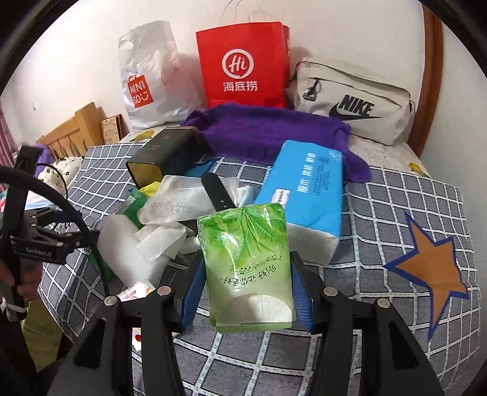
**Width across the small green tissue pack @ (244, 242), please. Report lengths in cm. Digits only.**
4.7

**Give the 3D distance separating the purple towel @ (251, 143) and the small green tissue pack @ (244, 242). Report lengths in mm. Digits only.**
234

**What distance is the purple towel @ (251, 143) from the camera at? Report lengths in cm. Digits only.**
29.9

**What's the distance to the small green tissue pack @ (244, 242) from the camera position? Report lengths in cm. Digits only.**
10.2

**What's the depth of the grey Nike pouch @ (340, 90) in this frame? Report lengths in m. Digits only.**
0.348

